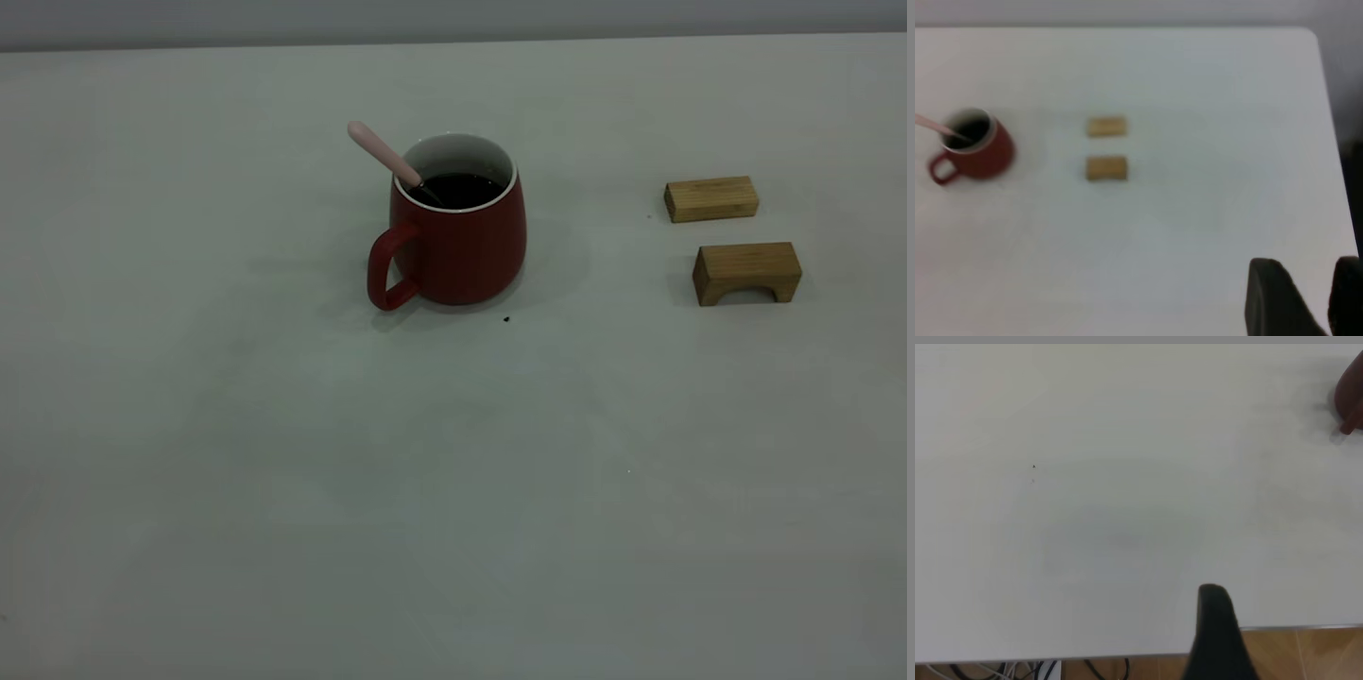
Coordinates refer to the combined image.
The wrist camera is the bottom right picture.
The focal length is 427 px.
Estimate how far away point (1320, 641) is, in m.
1.364
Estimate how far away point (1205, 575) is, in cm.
49.0
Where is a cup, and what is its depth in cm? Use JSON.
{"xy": [1352, 393], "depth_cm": 51.6}
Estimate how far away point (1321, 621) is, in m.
0.472
